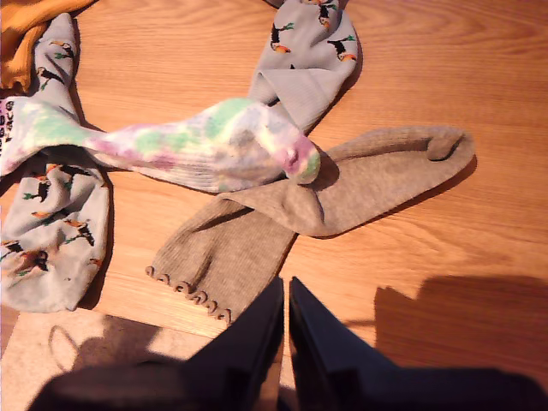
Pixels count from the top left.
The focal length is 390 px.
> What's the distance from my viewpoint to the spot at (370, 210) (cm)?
That's 26.5 cm.
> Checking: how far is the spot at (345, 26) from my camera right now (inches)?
12.5 in, roughly.
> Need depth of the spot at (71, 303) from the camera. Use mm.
262 mm from the camera.
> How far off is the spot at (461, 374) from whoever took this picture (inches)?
Maybe 2.2 in.
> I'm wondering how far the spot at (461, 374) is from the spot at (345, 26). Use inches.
roughly 12.4 in
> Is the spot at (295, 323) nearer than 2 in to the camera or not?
nope
